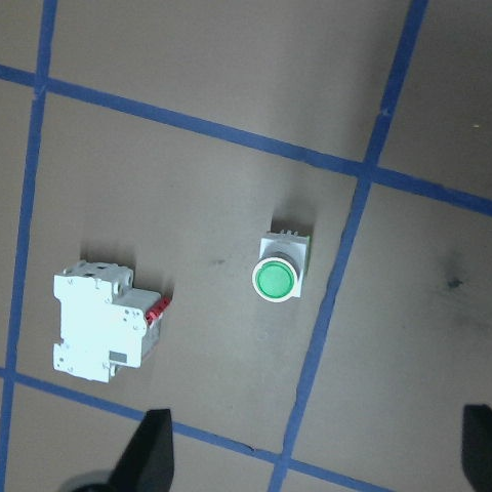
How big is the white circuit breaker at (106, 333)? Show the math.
Physical span ≈ 8.4 cm
Opposite edges: (102, 381), (114, 264)
Span in the image = sqrt((114 - 102)^2 + (381 - 264)^2) = 118 px
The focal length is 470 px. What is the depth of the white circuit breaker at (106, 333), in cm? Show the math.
Distance = focal length * physical span / span in the image = 470 * 8.4 / 118 = 33.5 cm
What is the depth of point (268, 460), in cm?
38.3
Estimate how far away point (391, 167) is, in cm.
31.6
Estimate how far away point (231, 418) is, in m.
0.378
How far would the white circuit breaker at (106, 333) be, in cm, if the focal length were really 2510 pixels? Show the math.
Distance = focal length * physical span / span in the image = 2510 * 8.4 / 118 = 178.7 cm
